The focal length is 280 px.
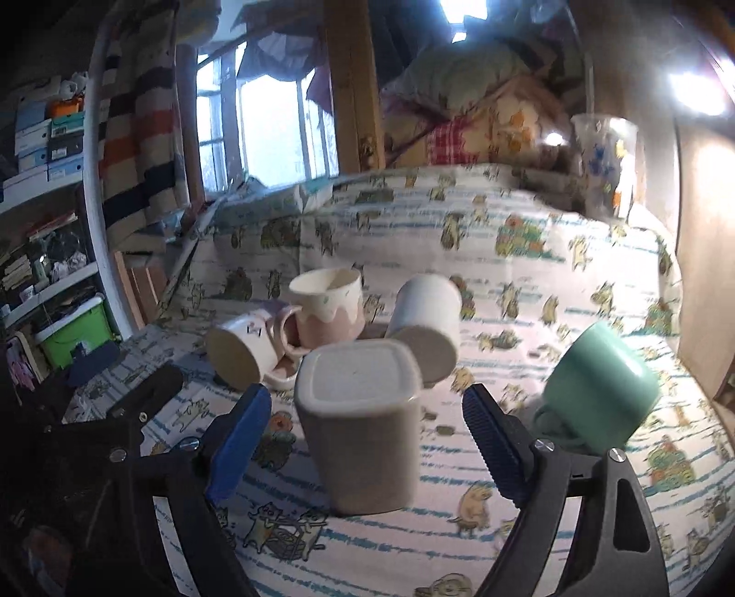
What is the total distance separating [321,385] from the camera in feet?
0.454

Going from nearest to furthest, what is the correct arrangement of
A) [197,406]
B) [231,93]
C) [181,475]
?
[181,475]
[197,406]
[231,93]

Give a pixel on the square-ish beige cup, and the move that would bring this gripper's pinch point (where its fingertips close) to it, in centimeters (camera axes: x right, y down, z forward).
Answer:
(363, 423), offset (-0.3, 1.4, -1.0)

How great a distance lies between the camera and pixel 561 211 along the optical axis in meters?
0.352

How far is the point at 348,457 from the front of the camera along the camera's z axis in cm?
12.7

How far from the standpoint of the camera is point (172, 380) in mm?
124

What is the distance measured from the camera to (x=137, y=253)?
1.796 feet

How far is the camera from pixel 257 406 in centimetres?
10.0

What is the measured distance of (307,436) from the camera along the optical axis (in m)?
0.130

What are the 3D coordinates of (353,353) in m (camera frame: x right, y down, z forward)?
(-0.009, 0.025, 0.162)

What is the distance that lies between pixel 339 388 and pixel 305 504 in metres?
0.111

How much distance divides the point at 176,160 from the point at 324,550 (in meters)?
0.693

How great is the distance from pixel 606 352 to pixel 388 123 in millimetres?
598

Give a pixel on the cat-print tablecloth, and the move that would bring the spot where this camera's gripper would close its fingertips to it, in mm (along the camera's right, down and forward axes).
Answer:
(528, 294), offset (230, -59, 229)

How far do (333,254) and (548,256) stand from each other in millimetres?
327

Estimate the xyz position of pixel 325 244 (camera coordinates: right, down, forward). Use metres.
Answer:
(-0.067, -0.105, 0.443)

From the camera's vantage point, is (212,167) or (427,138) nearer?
(427,138)

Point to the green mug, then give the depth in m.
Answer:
[602,391], 0.145 m

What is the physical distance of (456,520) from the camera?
14.3 centimetres

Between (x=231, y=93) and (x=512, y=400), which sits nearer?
(x=512, y=400)
